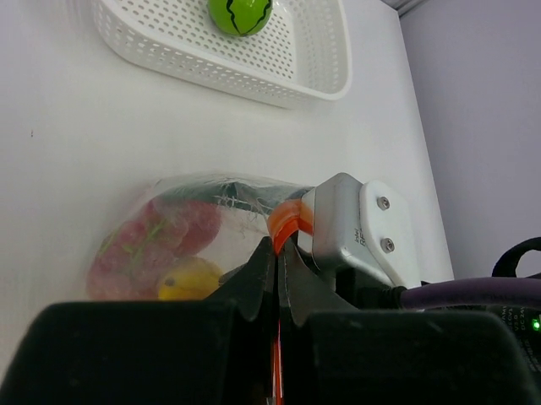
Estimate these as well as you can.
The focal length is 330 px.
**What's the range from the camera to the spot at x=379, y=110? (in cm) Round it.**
67 centimetres

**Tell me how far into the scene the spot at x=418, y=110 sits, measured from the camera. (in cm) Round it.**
81 centimetres

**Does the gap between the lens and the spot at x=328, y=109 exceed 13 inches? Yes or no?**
yes

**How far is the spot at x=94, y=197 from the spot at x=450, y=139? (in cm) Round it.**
75 centimetres

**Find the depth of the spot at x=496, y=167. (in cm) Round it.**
69 centimetres

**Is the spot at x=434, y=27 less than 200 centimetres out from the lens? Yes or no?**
yes

